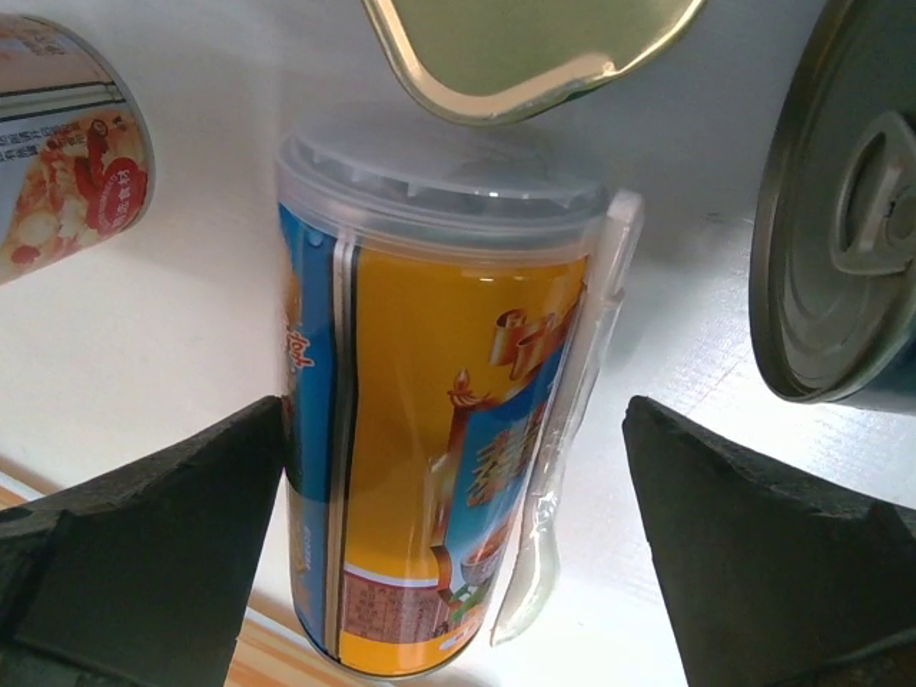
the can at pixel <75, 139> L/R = Left
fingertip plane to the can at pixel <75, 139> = 2.0 in
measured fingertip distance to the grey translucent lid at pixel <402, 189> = 2.9 in
